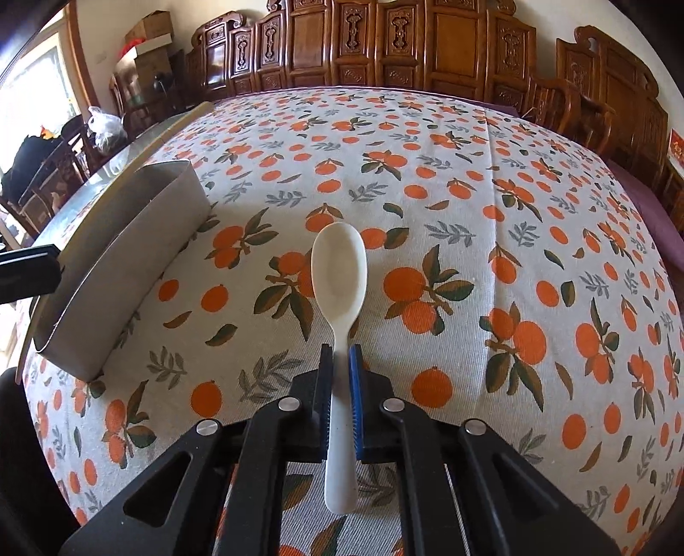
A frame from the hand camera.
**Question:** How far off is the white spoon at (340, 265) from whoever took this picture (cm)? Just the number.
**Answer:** 15.6

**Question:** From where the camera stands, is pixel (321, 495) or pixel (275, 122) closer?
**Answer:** pixel (321, 495)

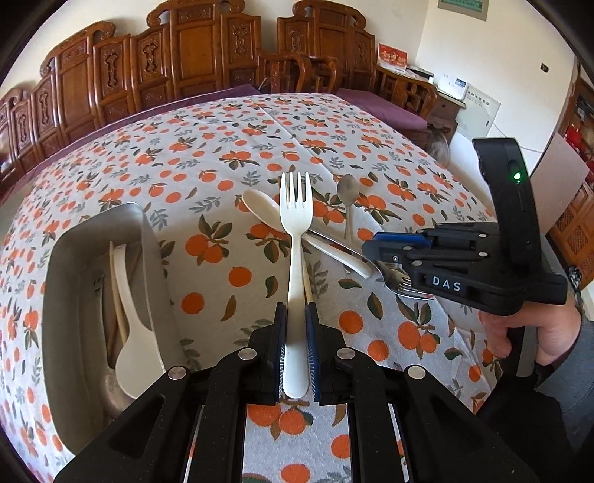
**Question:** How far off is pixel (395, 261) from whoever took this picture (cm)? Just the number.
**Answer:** 18.3

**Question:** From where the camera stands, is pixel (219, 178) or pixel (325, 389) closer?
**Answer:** pixel (325, 389)

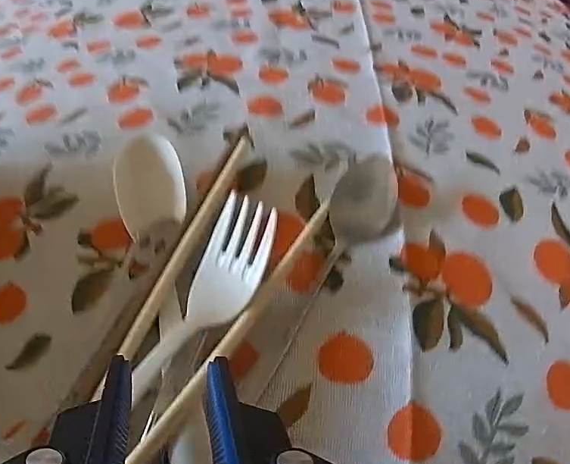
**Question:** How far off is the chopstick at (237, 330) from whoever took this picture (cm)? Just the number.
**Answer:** 16.0

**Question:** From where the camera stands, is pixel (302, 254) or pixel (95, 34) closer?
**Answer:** pixel (302, 254)

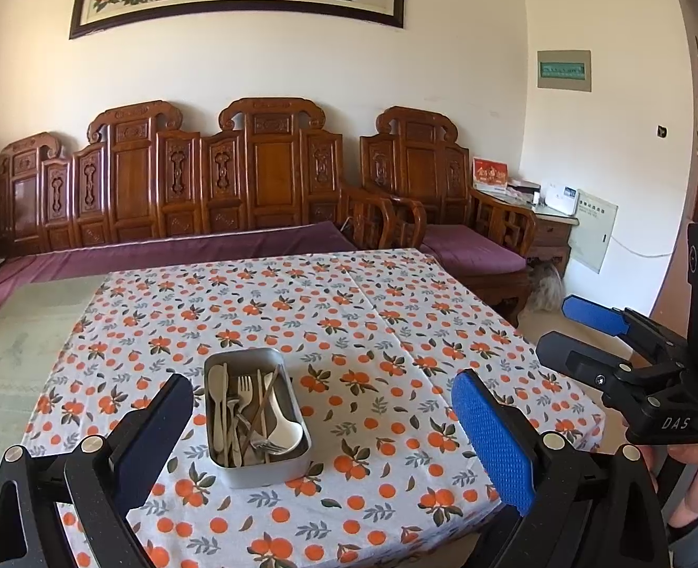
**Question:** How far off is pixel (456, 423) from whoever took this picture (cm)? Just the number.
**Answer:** 44.7

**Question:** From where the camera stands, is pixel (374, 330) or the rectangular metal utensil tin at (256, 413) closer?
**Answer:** rectangular metal utensil tin at (256, 413)

